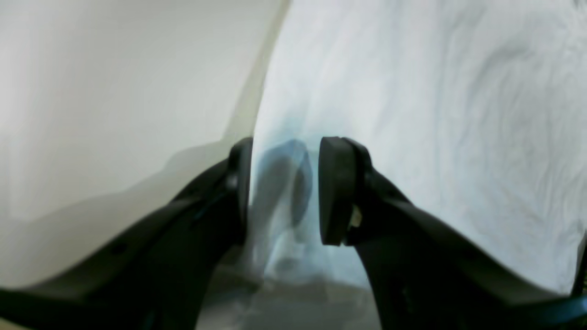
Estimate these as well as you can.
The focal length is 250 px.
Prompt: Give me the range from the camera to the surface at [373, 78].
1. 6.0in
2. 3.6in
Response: 1. 6.0in

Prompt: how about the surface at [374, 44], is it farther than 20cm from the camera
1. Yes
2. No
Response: 2. No

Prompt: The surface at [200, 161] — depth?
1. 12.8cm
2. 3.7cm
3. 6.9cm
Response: 1. 12.8cm

